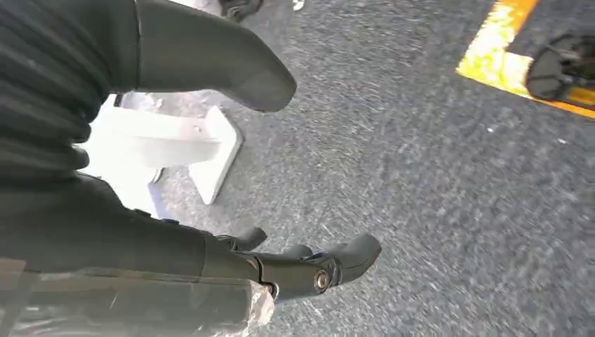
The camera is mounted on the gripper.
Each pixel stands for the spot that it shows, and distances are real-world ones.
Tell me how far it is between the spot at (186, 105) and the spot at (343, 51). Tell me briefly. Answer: Just about 103.0 centimeters.
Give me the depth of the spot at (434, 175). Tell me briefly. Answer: Looks like 63.8 centimeters.
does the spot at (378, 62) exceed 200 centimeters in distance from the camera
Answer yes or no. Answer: No.
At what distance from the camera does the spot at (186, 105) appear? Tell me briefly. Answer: About 160.4 centimeters from the camera.
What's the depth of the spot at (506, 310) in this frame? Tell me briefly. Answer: Roughly 51.7 centimeters from the viewpoint.
